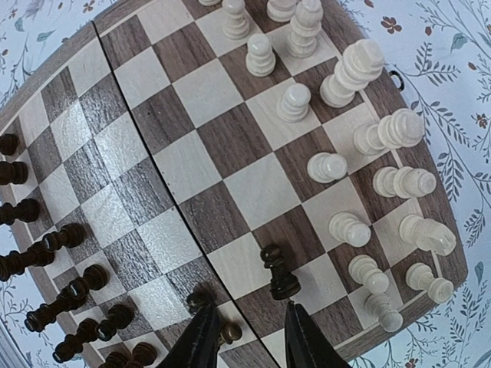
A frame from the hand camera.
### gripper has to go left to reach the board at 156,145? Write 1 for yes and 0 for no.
1

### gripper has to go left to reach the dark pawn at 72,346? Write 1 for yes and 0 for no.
1

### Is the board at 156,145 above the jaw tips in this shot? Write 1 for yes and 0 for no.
1

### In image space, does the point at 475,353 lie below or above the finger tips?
below

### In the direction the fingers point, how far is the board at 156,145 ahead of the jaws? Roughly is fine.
approx. 7 centimeters

